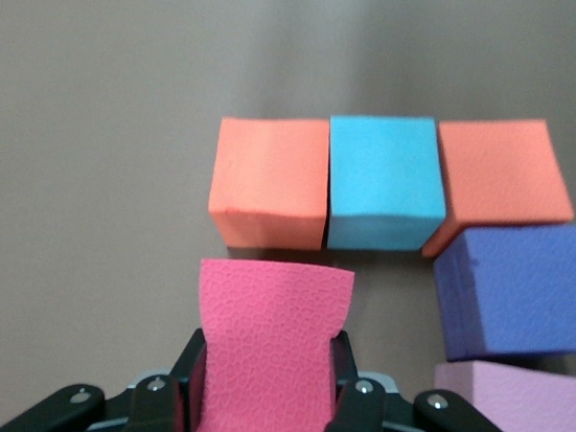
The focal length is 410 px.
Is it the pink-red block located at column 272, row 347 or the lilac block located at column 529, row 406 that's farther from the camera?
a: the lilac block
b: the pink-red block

a

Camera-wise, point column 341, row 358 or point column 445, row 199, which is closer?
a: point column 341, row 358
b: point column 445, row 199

a

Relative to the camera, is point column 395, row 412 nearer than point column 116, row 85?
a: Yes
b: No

a

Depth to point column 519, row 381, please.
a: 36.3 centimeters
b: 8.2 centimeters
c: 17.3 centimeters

c

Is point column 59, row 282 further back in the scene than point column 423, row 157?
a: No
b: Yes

b

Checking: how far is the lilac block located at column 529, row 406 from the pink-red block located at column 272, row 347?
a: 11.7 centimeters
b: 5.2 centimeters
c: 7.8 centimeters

a

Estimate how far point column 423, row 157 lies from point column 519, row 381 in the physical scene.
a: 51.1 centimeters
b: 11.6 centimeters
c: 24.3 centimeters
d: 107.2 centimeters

b

